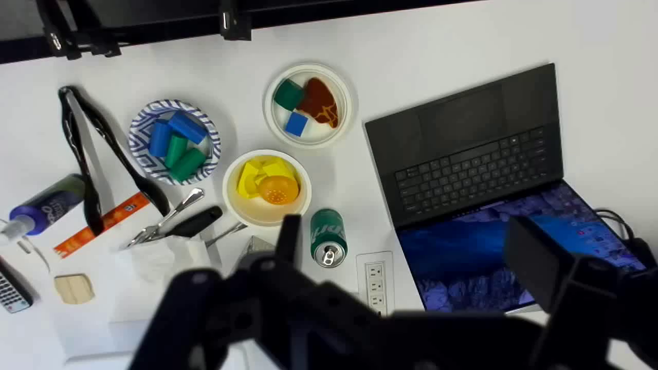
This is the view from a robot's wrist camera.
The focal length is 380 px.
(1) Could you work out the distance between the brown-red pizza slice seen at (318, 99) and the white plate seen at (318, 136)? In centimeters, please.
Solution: 6.8
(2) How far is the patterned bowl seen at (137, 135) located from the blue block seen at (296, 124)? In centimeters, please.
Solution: 26.2
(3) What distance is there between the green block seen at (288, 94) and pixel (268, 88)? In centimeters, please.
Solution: 4.2
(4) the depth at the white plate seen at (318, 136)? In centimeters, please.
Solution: 69.8
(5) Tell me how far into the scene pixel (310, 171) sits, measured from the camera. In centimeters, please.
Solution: 72.3
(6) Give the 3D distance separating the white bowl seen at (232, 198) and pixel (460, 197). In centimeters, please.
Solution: 44.7
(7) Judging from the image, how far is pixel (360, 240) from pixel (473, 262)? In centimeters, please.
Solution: 22.8
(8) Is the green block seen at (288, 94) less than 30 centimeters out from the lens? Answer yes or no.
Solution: no
